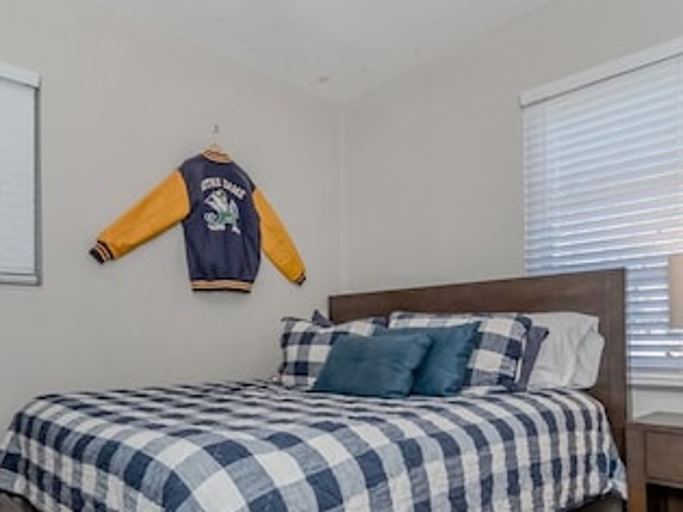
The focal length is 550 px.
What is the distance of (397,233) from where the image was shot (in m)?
3.47

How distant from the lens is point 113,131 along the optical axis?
265cm

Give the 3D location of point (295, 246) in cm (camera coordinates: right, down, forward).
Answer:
(-30, -3, 347)

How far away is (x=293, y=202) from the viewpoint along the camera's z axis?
139 inches

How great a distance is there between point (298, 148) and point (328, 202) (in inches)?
15.7

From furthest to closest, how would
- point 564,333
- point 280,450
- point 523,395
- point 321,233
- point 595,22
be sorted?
point 321,233
point 595,22
point 564,333
point 523,395
point 280,450

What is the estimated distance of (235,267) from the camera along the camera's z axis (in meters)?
2.98

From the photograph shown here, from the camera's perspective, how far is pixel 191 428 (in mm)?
1295

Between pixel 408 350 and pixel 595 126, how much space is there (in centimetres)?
142

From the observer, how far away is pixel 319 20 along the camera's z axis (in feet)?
9.83

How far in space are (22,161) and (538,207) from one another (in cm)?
240

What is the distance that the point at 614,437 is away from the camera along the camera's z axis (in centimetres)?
229

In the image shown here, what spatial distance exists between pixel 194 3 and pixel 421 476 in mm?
2410

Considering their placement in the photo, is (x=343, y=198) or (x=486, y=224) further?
(x=343, y=198)

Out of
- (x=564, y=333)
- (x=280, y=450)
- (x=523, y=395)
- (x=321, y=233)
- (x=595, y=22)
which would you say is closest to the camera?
(x=280, y=450)

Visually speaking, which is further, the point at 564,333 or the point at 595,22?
the point at 595,22

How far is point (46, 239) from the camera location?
2319mm

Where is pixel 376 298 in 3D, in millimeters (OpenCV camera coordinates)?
(183, 277, 3299)

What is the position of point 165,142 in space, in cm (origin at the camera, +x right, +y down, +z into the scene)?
(-91, -56, 285)

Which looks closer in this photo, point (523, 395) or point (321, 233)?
point (523, 395)

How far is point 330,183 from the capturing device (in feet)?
12.4

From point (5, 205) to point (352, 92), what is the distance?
2.27 m

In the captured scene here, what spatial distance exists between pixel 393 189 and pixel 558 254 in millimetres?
1092
